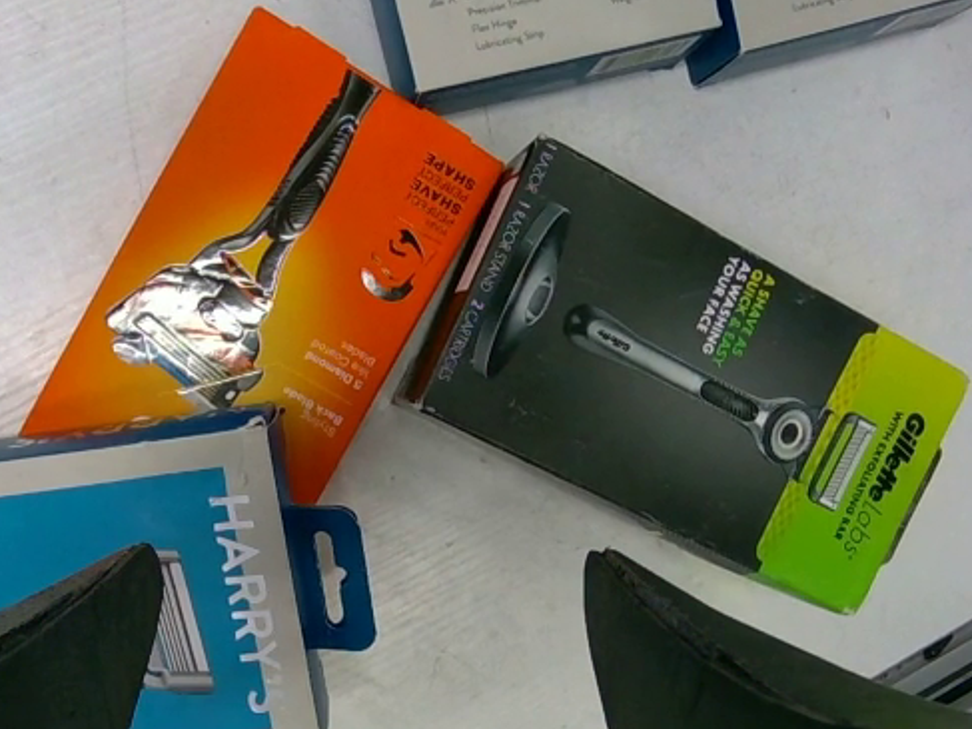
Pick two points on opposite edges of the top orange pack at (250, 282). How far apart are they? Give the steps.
Actual span ≈ 9.7 cm
Edges: (138, 218), (391, 362)
Span in the image = √((391 − 138)² + (362 − 218)²) = 291 px
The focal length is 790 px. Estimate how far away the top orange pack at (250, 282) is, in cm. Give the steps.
Distance from the camera = focal length × actual span ÷ span in the image = 790 × 9.7 ÷ 291 = 26.3 cm
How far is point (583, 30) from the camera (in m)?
0.263
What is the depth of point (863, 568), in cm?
28.2
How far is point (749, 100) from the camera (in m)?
0.310
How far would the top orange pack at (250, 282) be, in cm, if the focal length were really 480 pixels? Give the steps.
Distance from the camera = focal length × actual span ÷ span in the image = 480 × 9.7 ÷ 291 = 16.0 cm
